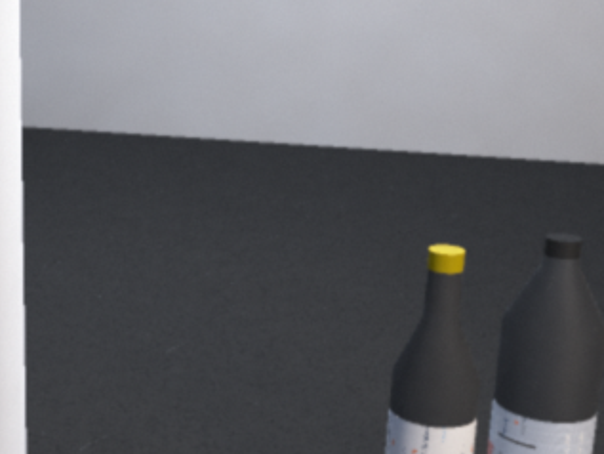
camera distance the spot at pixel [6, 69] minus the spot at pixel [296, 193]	-2.0 m.
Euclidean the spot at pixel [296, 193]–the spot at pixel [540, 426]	1.7 m.
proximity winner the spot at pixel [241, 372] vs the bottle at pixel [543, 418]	The bottle at pixel [543, 418].
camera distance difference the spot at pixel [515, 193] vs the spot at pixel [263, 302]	0.9 m.
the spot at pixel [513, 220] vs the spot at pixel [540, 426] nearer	The spot at pixel [540, 426].
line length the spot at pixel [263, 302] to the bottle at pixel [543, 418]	0.8 m.
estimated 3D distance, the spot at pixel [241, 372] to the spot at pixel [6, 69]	0.9 m.
